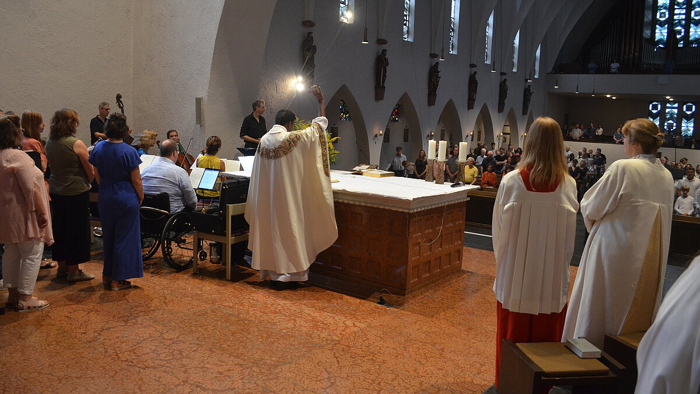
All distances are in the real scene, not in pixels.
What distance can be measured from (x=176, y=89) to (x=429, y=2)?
31.7ft

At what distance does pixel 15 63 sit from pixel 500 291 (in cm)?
815

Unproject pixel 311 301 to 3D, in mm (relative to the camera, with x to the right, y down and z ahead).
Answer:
(-331, 904, 4863)

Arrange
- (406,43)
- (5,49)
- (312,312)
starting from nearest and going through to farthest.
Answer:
(312,312) < (5,49) < (406,43)

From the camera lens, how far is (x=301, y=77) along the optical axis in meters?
12.1

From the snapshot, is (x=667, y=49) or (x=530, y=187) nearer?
(x=530, y=187)

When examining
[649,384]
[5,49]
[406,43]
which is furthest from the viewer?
[406,43]

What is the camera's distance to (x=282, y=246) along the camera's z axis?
16.9 feet

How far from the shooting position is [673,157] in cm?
2027

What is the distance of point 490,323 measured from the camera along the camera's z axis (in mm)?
4520

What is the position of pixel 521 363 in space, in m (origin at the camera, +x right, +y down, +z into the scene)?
(0.83, 0.80, 2.70)

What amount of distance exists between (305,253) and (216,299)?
2.97ft

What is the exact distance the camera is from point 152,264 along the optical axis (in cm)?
588

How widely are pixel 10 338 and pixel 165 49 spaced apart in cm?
693

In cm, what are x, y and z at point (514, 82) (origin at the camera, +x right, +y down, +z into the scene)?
(711, -493, 2423)

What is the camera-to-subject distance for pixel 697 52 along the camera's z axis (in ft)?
79.8

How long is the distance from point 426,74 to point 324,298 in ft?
44.2

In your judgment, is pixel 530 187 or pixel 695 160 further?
pixel 695 160

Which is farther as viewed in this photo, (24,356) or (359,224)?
(359,224)

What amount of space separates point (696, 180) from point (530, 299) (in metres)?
9.47

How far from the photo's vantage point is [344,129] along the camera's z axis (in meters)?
16.1

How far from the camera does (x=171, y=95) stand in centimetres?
980

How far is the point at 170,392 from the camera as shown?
3121 mm
